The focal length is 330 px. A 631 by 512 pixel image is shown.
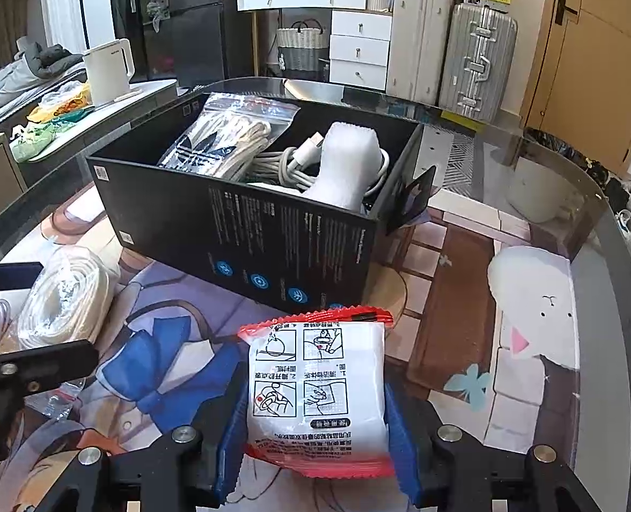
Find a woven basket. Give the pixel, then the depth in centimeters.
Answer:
(296, 46), 178.9 centimeters

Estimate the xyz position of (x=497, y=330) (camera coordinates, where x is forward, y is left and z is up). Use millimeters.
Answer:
(169, -107, -41)

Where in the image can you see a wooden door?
[595, 44]

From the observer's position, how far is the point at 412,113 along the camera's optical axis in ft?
1.518

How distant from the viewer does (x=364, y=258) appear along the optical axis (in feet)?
0.414

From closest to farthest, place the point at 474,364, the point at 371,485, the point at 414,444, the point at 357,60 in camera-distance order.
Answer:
the point at 414,444
the point at 371,485
the point at 474,364
the point at 357,60

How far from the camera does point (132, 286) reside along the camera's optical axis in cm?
18.5

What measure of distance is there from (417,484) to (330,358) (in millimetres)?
57

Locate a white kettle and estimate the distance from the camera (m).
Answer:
(109,71), 0.817 m

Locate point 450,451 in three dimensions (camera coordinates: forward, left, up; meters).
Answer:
(0.064, -0.033, -0.046)

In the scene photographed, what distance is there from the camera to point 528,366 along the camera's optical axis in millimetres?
151

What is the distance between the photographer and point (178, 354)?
0.153m

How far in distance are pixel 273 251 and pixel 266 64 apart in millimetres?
2480

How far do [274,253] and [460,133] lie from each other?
41.6cm

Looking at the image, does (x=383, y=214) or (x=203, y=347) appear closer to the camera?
(x=383, y=214)

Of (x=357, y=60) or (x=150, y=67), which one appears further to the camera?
(x=150, y=67)

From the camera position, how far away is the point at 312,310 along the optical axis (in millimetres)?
162

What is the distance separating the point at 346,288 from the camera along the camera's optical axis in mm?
141

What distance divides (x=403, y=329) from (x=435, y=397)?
0.041 m

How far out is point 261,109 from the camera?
218mm
